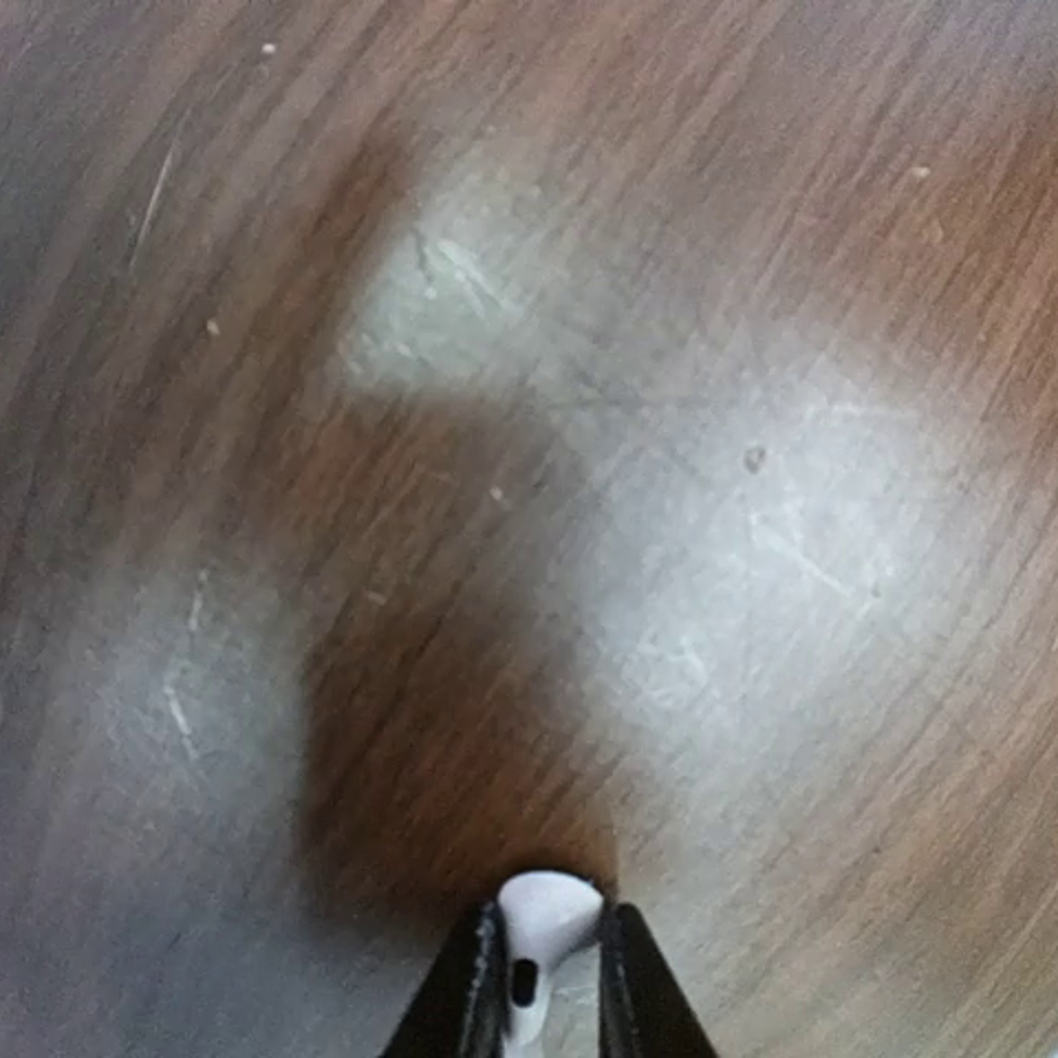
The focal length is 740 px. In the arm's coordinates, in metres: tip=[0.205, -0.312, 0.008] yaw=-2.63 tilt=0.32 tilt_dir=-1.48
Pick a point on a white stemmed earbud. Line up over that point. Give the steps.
White stemmed earbud: pixel (552, 909)
Spot straight below the gripper: (551, 936)
Error right in the image ≈ 0.000 m
Error up in the image ≈ 0.006 m
Image right, in the arm's axes = (cos(yaw), sin(yaw)) = (cos(-2.63), sin(-2.63)) = (-0.872, -0.490)
Image up, in the arm's axes = (-sin(yaw), cos(yaw)) = (0.490, -0.872)
Move = error right * image right + error up * image up = 0.000 * (-0.872, -0.490) + 0.006 * (0.490, -0.872) = (0.003, -0.005) m
Goal = tip + move = (0.205, -0.312) + (0.003, -0.005) = (0.208, -0.317) m
Length of the move = sqrt(0.003^2 + (-0.005)^2) = 0.006 m
Lined up before moving (within 0.02 m)? 0.006 < 0.02, so yes
